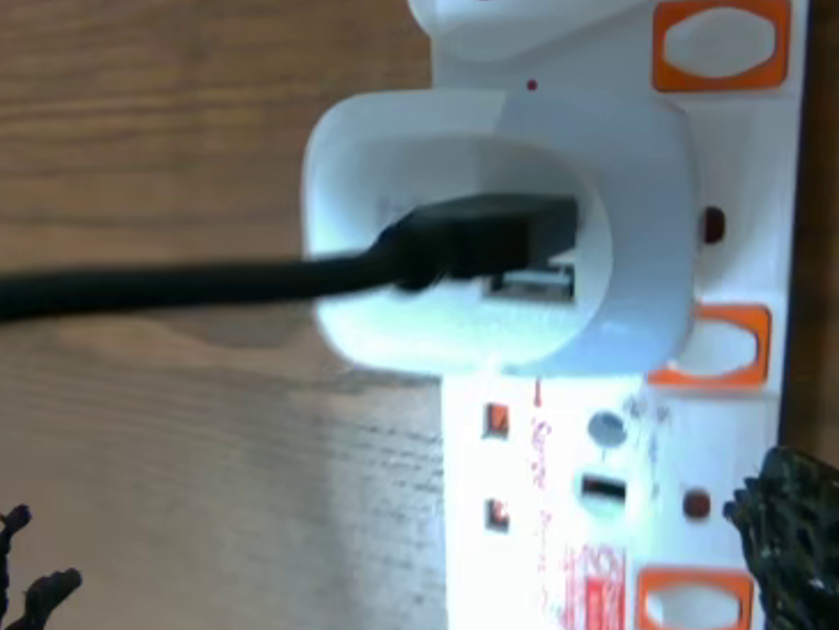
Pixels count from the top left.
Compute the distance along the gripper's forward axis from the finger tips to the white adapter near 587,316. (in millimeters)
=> approximately 30 millimeters
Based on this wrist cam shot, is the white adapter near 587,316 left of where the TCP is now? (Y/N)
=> N
